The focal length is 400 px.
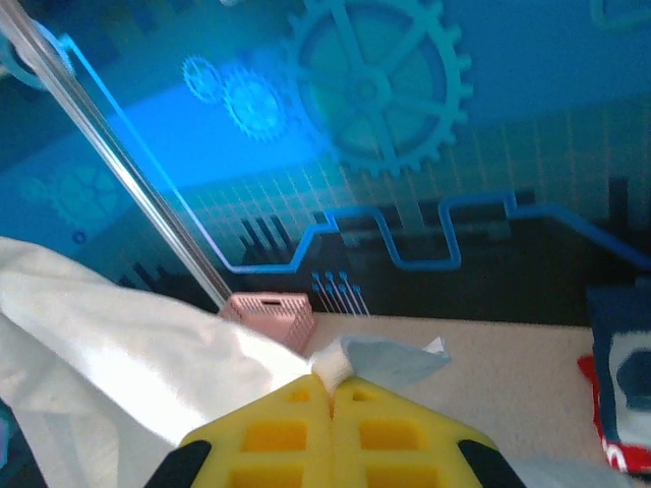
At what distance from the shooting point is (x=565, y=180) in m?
0.537

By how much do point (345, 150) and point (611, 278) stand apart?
457mm

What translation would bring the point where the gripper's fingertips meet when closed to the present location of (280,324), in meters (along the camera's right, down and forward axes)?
(-0.119, 0.158, 0.908)

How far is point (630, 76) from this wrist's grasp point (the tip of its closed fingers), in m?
0.525

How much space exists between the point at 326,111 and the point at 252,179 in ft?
0.766

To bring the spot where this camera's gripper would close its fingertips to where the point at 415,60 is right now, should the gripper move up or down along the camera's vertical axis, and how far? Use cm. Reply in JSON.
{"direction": "up", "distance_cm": 27.9}

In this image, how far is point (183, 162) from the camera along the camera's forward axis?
835mm

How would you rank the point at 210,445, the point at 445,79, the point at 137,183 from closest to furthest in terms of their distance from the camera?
1. the point at 210,445
2. the point at 445,79
3. the point at 137,183

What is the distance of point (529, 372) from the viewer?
66.1 centimetres

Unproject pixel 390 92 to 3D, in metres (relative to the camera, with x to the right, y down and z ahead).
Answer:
(0.089, -0.220, 0.559)

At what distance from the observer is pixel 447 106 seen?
539mm

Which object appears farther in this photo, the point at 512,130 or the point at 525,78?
the point at 512,130

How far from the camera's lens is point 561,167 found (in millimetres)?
526

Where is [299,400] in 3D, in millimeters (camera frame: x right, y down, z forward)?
(-5, 30, 80)

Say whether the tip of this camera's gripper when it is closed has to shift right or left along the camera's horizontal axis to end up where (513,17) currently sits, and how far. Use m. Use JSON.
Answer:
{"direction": "right", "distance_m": 0.208}

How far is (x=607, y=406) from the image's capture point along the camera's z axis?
1.639 feet

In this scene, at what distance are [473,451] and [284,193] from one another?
737mm

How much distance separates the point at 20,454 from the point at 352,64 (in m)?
0.892

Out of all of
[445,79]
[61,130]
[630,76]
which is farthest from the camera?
[61,130]

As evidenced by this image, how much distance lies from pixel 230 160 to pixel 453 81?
1.450ft

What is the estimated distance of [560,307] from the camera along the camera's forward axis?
676 millimetres

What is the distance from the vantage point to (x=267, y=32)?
575mm

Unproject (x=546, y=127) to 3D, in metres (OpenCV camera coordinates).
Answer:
(0.280, -0.153, 0.502)

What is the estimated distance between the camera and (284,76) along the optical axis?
0.612m

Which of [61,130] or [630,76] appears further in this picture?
[61,130]

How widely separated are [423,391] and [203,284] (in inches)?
25.24

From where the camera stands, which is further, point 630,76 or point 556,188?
point 556,188
